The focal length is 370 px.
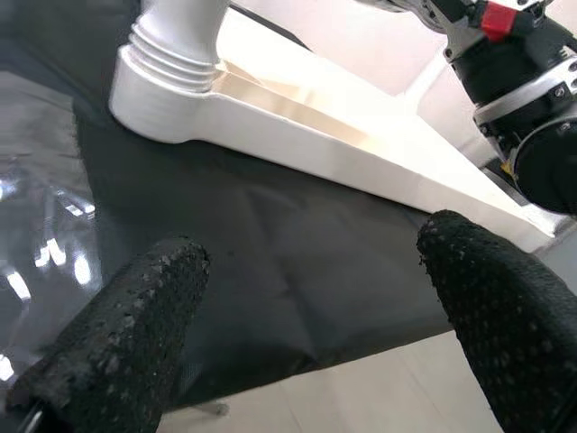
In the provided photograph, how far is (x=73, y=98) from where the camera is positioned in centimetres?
22.1

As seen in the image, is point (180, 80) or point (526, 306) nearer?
point (526, 306)

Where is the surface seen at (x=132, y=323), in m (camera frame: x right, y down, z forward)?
(-0.027, 0.018, 0.062)

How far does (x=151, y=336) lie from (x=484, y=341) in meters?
0.064

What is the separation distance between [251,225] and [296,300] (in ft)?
0.193

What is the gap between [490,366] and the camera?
0.070 m

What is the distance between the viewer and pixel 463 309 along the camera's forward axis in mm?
80

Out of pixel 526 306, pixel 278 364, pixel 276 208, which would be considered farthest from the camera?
pixel 276 208

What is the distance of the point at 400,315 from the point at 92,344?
24.2cm

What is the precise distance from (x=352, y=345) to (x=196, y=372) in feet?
0.340

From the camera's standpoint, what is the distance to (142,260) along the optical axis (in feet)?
0.258

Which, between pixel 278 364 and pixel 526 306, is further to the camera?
pixel 278 364

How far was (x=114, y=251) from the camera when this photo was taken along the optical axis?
16.2 centimetres

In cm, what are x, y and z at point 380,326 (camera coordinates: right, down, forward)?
(6.0, 7.4, 24.8)

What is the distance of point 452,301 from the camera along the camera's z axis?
0.085 metres

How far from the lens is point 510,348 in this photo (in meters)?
0.065

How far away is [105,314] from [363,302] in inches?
8.44

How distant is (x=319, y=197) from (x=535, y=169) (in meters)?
0.161

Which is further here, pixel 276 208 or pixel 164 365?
pixel 276 208

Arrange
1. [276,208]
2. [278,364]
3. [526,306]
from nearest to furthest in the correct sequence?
[526,306], [278,364], [276,208]

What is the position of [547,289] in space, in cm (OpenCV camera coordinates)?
(4.5, 1.3, 6.5)

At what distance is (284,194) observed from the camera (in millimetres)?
296

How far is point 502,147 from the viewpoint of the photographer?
24.7 centimetres
